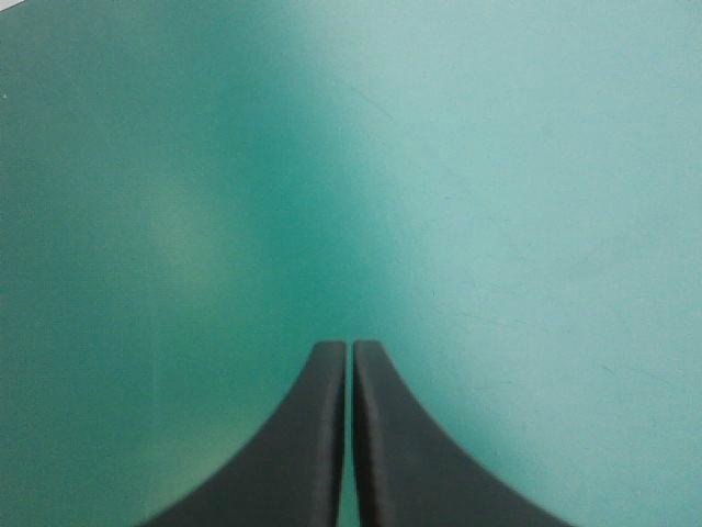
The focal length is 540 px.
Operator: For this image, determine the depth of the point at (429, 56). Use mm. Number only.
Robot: 470
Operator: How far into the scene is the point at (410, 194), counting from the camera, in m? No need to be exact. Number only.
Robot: 0.43
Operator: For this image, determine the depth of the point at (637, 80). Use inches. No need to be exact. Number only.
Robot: 17
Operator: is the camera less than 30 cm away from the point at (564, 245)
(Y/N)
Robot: N
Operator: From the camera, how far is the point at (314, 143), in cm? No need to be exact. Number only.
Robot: 47
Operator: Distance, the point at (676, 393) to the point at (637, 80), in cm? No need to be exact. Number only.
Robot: 23
